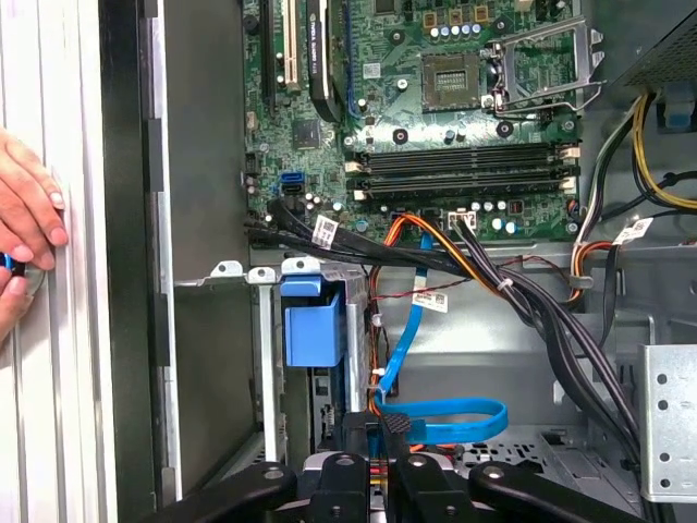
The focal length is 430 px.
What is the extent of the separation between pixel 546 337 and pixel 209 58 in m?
0.259

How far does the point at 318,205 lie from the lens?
32.6 cm

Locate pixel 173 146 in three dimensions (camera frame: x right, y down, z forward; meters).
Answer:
(-0.085, -0.059, 0.213)

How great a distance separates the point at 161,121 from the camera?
18.8 centimetres

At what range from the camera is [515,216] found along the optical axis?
308 millimetres

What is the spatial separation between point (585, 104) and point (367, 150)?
15.1 cm

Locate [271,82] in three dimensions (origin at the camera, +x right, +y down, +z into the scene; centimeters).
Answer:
(-5.7, -14.2, 33.1)

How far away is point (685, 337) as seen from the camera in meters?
0.193

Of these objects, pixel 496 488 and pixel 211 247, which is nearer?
pixel 496 488

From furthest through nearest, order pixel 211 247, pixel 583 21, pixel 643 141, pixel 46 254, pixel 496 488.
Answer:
pixel 46 254 → pixel 643 141 → pixel 583 21 → pixel 211 247 → pixel 496 488

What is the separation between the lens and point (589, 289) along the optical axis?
0.281 meters

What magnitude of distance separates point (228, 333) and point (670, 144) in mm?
340

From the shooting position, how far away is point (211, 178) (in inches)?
10.44

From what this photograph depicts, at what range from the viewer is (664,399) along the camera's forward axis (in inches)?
6.46

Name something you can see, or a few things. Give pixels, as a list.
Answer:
- blue flat cable [447, 414]

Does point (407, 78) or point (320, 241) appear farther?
point (407, 78)

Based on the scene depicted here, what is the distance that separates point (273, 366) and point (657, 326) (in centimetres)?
19.1

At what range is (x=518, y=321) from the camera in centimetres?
32.9
